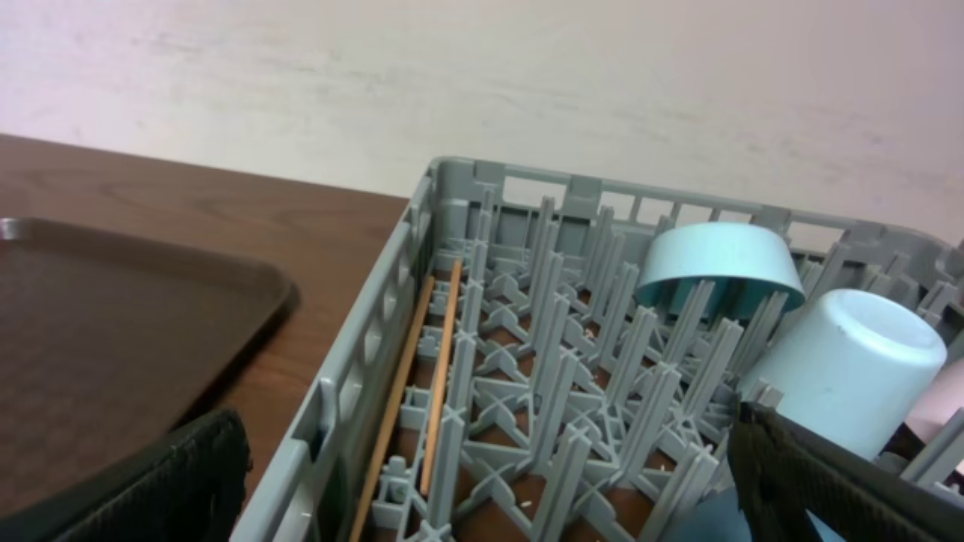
Forward distance along the gripper's axis, fingertips to the white cup near (851, 366), in millimeters? A rough figure will do. Just the number.
=> 129
So is the white cup near (851, 366) left of the fingers, or right of them?
=> right
